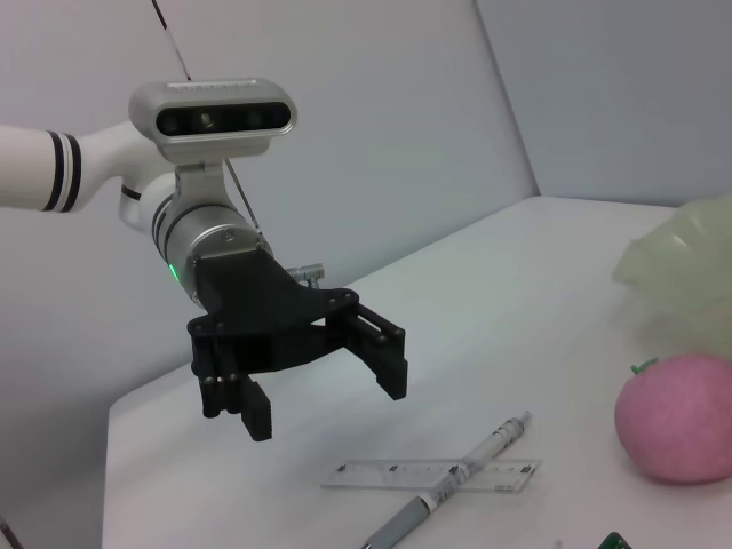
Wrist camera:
The z-distance from the camera to the spot at column 271, row 309 is 0.36 meters.
A straight line from the pen seen at column 452, row 486 to the spot at column 421, row 57 would be 0.59 meters long.
The 3D distance between the spot at column 301, row 243 and the spot at column 561, row 303 comes to 0.37 meters.
The depth of the pen seen at column 452, row 486 is 0.40 meters.
Measured in 3D, the distance from the spot at column 245, row 69 to the spot at column 259, row 496 is 0.51 meters.
Weighing the spot at column 259, row 496 against the spot at column 421, row 57 for camera distance, the nearer is the spot at column 259, row 496.
Going straight from the spot at column 663, row 439 to the spot at column 271, row 309 covers 0.20 meters.
Between the spot at column 663, row 439 and the spot at column 561, row 303, the one closer to the camera is the spot at column 663, row 439.
